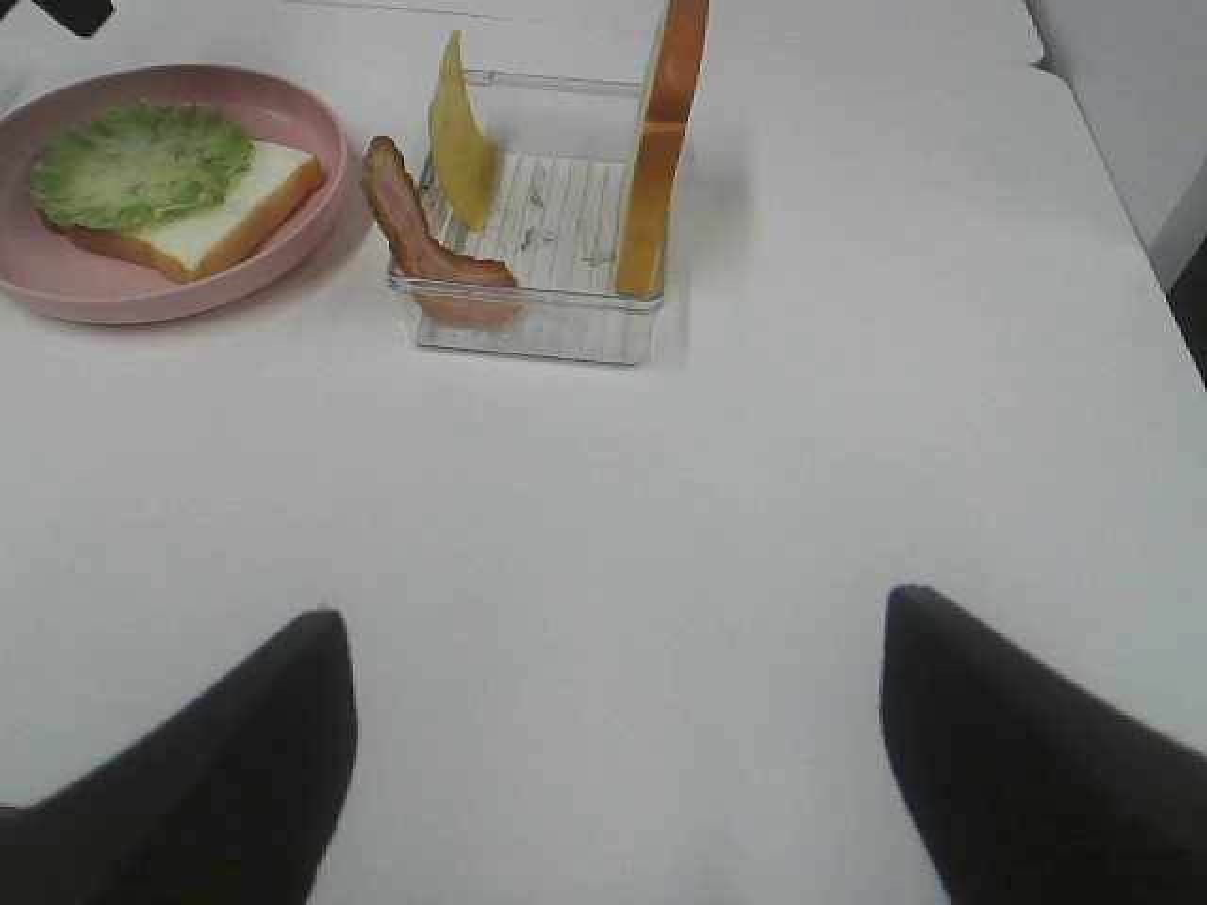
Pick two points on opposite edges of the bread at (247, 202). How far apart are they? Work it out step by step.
Actual size ≈ 11.4 cm
Endpoints: (123, 259), (320, 169)
Size in pixels = √((320 − 123)² + (259 − 169)²) = 217 px
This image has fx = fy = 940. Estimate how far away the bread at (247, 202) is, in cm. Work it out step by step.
Depth = focal length × actual size ÷ size in pixels = 940 × 11.4 ÷ 217 = 49.4 cm
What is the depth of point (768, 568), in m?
0.40
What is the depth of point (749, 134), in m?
0.60
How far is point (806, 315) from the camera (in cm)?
49.9
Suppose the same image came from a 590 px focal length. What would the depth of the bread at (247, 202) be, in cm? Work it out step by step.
Depth = focal length × actual size ÷ size in pixels = 590 × 11.4 ÷ 217 = 31.0 cm
